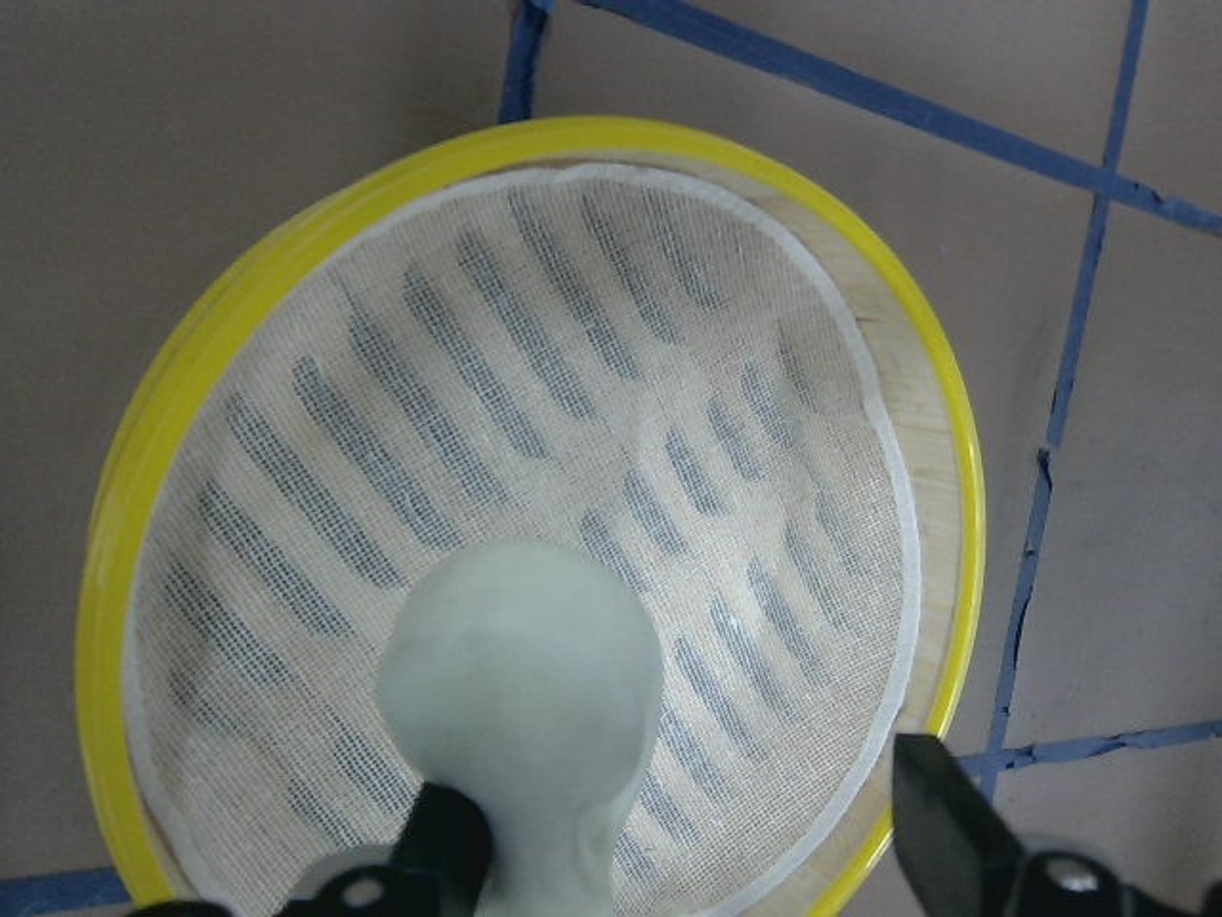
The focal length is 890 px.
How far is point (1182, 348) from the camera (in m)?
0.383
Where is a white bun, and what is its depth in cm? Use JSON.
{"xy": [527, 717], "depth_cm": 16.8}
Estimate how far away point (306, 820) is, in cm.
21.4
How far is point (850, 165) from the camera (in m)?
0.281
